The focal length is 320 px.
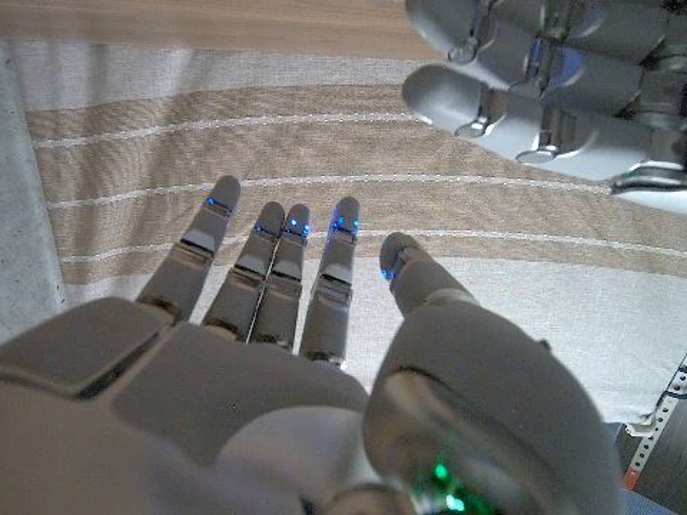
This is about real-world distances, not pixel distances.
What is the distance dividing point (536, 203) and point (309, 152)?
51.7 centimetres

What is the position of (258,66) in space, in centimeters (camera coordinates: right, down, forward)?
(-16.5, -33.6, 60.3)

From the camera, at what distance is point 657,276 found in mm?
866

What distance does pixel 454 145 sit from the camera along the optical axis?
703 mm

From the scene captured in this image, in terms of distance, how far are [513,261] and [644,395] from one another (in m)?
0.594

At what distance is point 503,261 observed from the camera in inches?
31.24

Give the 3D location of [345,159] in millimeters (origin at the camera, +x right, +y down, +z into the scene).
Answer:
(0, -189, 676)

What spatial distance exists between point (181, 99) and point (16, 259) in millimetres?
440

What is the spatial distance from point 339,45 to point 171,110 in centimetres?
34.2

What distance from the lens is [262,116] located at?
2.064 ft

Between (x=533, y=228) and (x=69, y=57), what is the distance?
3.299ft

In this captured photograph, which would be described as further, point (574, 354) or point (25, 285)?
point (574, 354)

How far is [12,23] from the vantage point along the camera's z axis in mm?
435

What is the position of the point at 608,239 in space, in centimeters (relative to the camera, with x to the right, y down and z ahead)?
(61.5, -3.7, 81.8)

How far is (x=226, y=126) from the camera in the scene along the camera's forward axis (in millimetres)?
624

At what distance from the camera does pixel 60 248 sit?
25.14 inches

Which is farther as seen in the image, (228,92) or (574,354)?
(574,354)

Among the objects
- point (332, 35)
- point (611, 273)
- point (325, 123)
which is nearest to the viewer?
point (332, 35)

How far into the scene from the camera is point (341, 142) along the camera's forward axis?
2.183ft

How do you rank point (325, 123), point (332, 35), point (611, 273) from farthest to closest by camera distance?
1. point (611, 273)
2. point (325, 123)
3. point (332, 35)

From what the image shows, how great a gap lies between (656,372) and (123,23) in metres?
1.414

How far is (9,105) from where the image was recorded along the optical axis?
54.4cm

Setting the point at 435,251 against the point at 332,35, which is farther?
the point at 435,251
